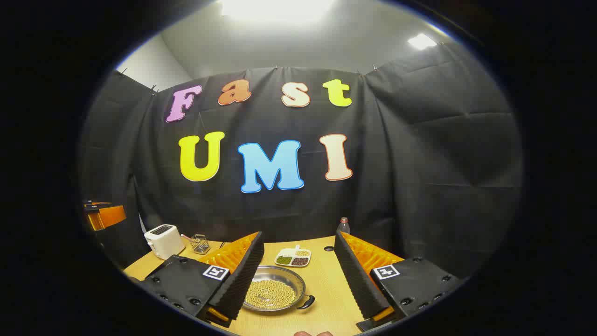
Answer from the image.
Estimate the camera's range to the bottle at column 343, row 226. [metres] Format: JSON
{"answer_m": 0.588}

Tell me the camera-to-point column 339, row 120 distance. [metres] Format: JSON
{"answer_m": 0.852}

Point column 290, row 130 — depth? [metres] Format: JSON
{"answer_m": 0.808}

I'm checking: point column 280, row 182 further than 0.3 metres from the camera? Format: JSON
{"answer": true}

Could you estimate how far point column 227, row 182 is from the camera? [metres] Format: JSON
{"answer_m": 0.753}

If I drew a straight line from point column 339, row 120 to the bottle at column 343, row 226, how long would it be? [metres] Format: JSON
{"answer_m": 0.684}

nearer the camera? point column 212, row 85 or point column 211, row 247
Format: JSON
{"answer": "point column 211, row 247"}

